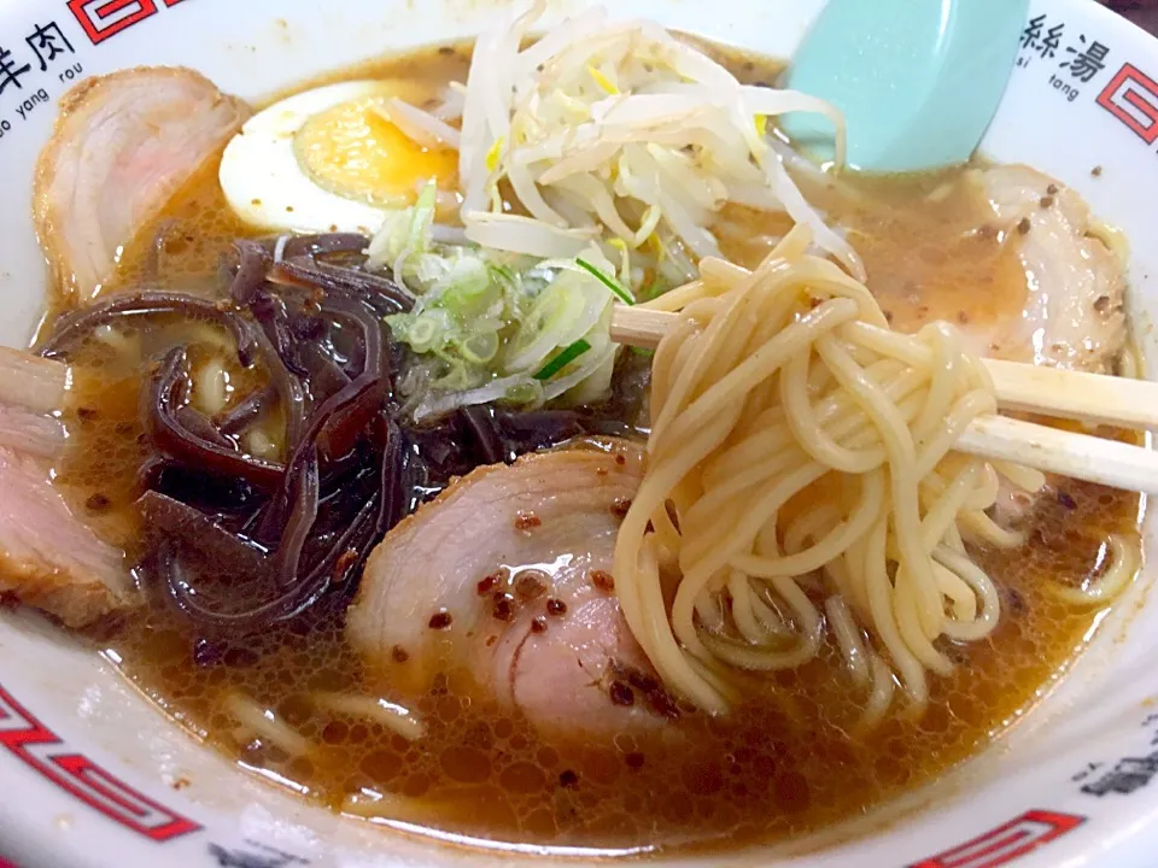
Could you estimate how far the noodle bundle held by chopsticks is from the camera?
about 21.2 cm
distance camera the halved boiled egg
about 30.4 cm
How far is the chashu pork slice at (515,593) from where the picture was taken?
about 22.8 cm
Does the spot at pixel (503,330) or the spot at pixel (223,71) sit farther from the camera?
the spot at pixel (223,71)
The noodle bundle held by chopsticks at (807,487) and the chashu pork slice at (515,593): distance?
about 5.4 cm
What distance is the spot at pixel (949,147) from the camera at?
about 31.2 cm
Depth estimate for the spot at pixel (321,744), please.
about 21.1 cm
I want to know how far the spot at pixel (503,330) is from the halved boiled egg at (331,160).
about 7.7 cm
